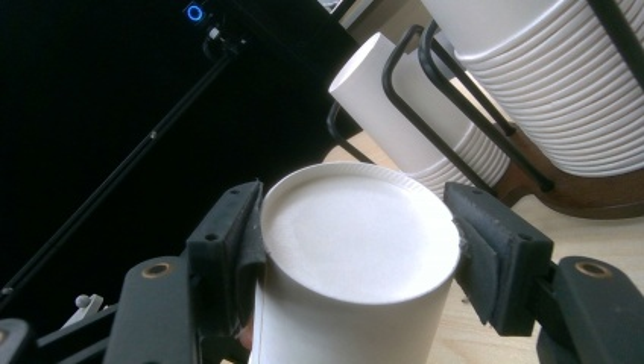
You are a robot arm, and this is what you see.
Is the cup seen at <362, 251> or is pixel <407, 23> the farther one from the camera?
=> pixel <407, 23>
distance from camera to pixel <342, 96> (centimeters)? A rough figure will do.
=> approx. 23 cm
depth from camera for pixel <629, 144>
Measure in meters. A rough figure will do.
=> approx. 0.16 m
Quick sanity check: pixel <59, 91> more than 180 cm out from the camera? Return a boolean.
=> false
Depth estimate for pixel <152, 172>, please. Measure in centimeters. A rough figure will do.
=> approx. 114 cm
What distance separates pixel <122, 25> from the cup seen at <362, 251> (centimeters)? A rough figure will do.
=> approx. 135 cm
